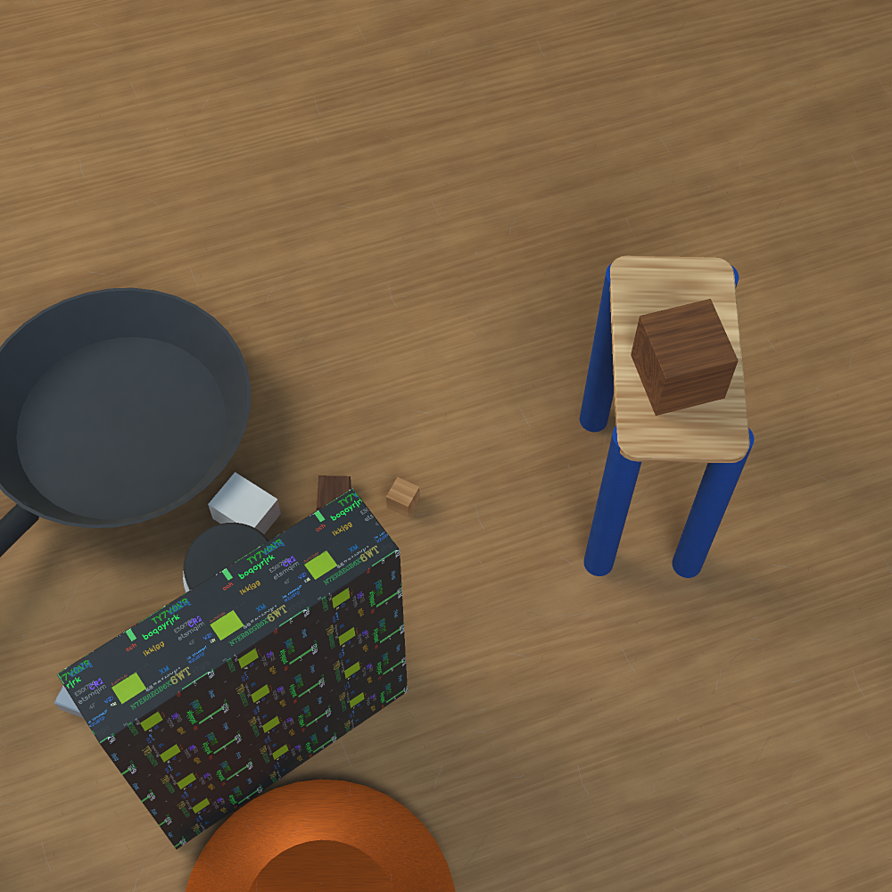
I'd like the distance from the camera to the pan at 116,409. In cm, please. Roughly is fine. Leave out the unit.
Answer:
129
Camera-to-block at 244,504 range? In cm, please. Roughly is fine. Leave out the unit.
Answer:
122
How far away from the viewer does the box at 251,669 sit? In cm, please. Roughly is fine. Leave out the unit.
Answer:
92
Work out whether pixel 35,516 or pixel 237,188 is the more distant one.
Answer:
pixel 237,188
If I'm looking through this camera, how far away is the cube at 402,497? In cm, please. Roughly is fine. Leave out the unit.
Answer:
123
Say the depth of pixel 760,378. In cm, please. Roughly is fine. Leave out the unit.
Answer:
132
